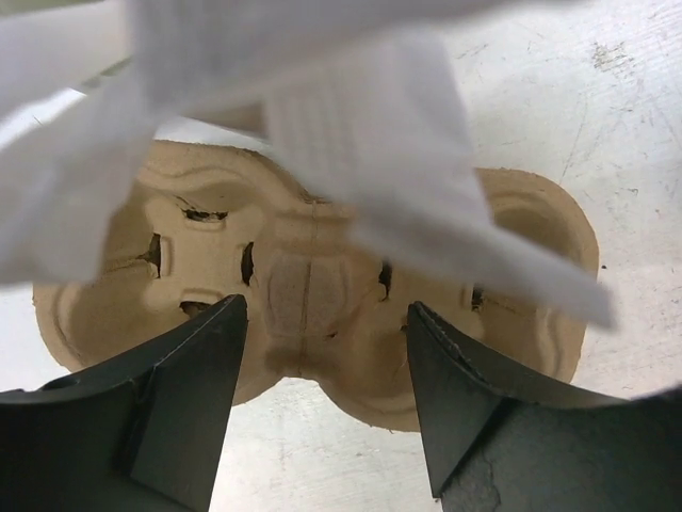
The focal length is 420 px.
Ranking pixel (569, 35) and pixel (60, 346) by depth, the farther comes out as pixel (569, 35).
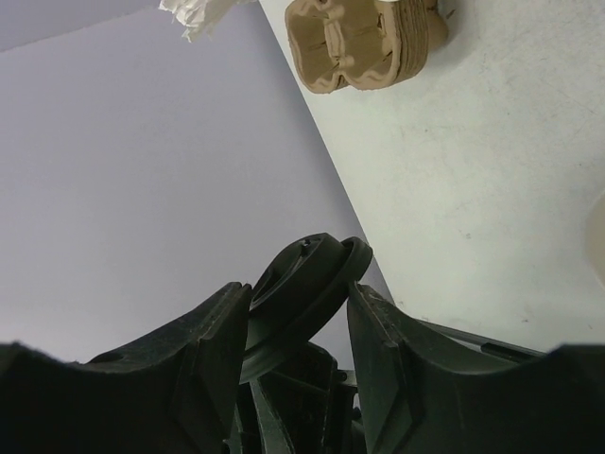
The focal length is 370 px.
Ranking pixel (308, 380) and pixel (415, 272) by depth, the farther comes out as pixel (415, 272).
